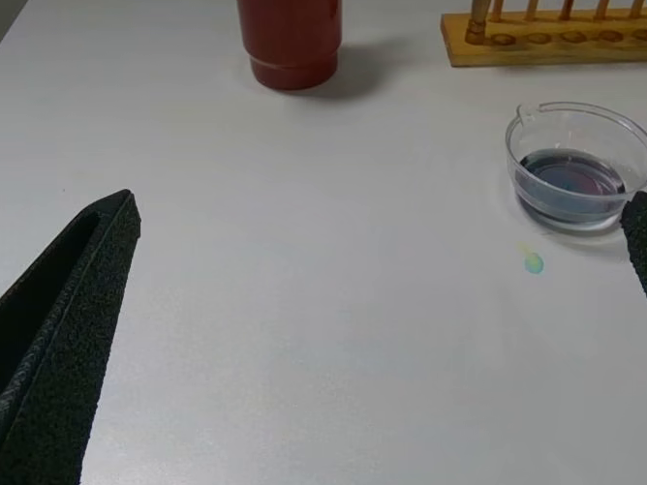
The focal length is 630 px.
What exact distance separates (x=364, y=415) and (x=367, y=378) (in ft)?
0.066

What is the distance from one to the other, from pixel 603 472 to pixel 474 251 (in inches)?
5.45

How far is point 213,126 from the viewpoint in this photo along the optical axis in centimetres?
45.7

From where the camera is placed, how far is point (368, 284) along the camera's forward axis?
0.356m

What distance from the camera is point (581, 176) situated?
0.405 meters

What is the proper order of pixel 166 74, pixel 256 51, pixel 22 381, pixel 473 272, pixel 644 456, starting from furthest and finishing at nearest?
1. pixel 166 74
2. pixel 256 51
3. pixel 473 272
4. pixel 644 456
5. pixel 22 381

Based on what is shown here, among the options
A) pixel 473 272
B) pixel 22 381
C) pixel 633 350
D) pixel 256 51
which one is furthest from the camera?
pixel 256 51

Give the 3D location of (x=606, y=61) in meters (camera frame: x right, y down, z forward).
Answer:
(0.229, -0.146, 0.497)

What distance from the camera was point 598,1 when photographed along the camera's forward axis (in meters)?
0.558

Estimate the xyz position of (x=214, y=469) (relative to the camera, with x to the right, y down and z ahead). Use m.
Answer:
(-0.050, 0.104, 0.289)

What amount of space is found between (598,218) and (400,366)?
0.156 m

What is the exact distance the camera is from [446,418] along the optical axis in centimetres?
30.1

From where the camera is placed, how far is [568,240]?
372 millimetres

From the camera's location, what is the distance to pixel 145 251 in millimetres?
379

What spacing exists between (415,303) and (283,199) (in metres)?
0.113

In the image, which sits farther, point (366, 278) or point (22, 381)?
point (366, 278)

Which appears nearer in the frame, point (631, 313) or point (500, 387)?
point (500, 387)

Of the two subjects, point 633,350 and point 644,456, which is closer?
point 644,456

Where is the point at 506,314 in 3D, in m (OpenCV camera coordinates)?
(0.099, 0.039, 0.340)

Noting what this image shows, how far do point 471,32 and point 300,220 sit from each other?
0.231m

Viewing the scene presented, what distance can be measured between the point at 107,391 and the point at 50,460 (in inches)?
9.69

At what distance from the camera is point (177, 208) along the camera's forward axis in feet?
1.316

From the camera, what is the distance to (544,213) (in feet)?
1.250
